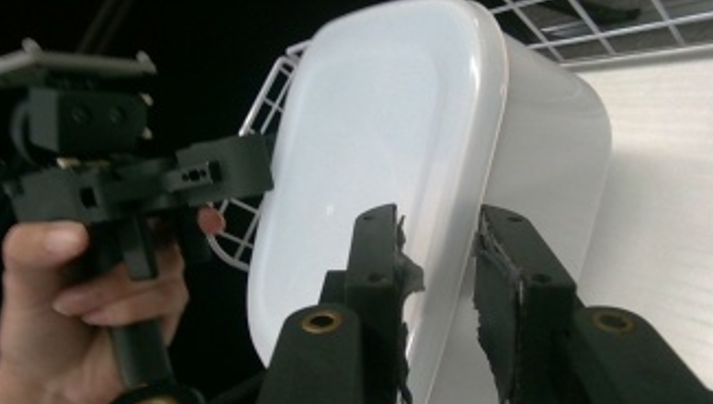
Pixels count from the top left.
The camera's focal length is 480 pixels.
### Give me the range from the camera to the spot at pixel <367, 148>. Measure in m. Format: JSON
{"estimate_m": 0.144}

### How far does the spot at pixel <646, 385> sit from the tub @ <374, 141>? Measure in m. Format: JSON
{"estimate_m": 0.101}

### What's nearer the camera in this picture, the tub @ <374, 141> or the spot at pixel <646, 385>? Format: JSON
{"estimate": "spot at pixel <646, 385>"}

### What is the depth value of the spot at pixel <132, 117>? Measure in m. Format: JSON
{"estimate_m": 0.256}

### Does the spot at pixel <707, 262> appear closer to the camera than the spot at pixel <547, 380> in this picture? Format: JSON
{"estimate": false}

